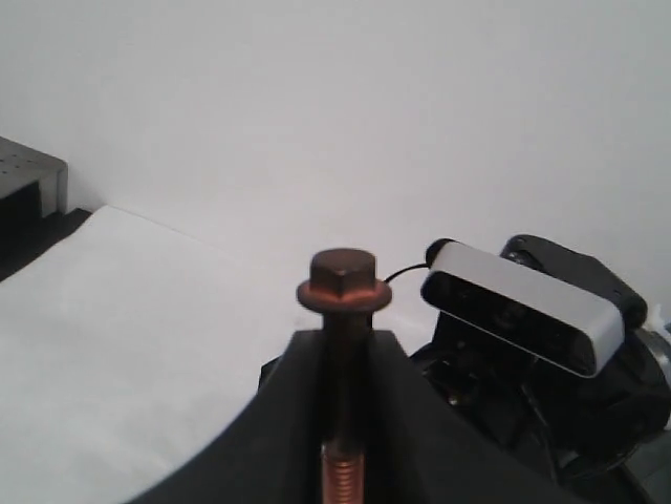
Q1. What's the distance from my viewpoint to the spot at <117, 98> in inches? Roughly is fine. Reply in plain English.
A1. Looks like 28 inches.

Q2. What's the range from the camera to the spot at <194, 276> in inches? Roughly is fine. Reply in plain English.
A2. The camera is 29 inches from the spot at <194, 276>.

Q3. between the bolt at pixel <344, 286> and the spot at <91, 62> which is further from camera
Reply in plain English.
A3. I think the spot at <91, 62>.

